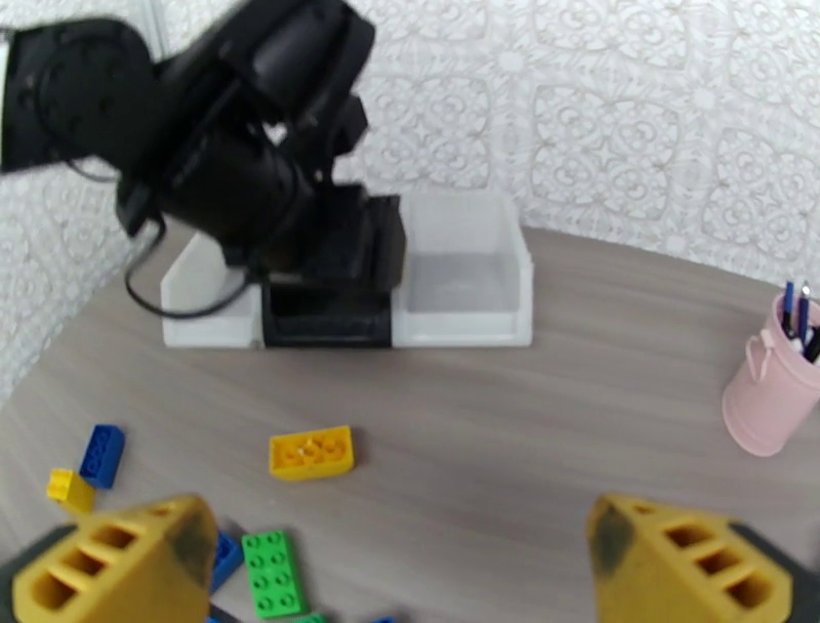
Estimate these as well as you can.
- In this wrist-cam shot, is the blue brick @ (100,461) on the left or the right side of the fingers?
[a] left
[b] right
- [a] left
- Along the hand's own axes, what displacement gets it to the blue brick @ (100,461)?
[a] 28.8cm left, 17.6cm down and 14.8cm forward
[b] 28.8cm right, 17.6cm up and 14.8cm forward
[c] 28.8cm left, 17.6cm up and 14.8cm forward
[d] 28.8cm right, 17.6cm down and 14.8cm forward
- [a] 28.8cm left, 17.6cm down and 14.8cm forward
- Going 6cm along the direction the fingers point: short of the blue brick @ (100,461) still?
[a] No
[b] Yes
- [b] Yes
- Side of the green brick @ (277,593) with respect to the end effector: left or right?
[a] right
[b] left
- [b] left
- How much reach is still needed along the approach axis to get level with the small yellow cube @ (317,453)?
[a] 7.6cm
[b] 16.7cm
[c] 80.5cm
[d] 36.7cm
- [b] 16.7cm
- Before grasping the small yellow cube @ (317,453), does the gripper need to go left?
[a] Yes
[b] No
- [a] Yes
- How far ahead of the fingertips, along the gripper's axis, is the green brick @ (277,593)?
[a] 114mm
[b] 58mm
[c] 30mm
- [b] 58mm
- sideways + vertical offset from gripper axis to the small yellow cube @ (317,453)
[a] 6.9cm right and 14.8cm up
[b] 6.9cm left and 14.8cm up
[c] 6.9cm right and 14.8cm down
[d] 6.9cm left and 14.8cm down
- [d] 6.9cm left and 14.8cm down
